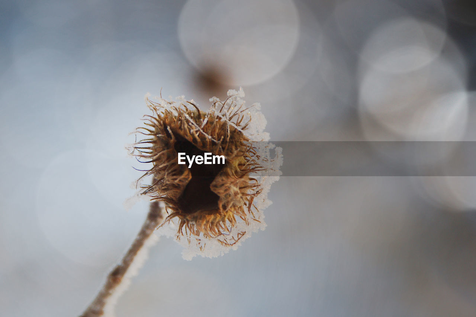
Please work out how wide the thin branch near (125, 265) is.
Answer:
3 mm
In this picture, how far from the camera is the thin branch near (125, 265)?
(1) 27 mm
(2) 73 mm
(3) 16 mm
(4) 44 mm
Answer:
(4)
